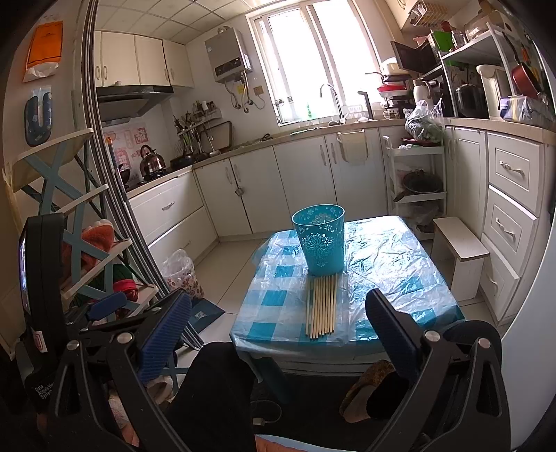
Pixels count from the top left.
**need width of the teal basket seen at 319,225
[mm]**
Something like 108 millimetres.

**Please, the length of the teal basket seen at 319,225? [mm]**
192 millimetres, roughly.

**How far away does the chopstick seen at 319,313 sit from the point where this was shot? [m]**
Around 0.432 metres.

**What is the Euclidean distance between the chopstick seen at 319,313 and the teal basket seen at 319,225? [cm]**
~19.4 centimetres

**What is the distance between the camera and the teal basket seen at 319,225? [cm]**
Maybe 47.3 centimetres.

